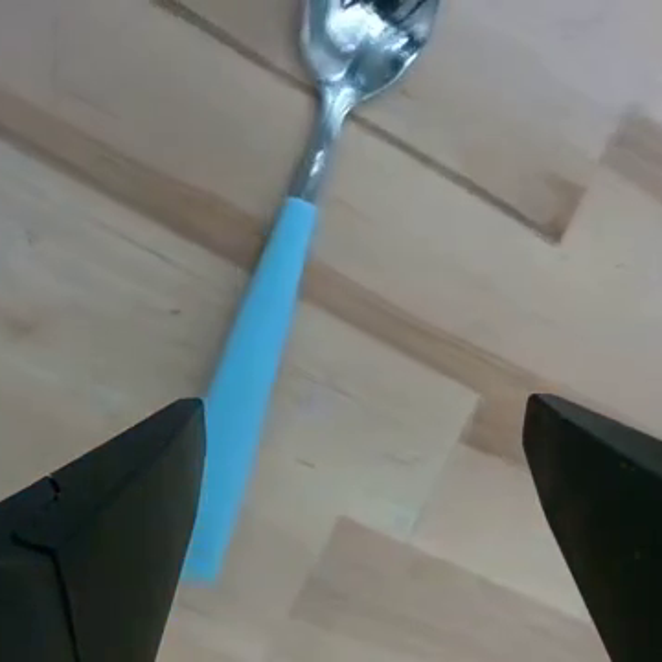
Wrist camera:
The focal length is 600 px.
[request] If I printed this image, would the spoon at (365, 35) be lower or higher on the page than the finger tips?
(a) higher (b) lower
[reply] a
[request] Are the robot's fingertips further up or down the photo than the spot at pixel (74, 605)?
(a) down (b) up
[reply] b
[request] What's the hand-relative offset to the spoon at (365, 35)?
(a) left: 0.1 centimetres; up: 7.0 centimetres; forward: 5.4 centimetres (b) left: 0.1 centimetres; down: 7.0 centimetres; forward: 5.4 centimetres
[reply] a
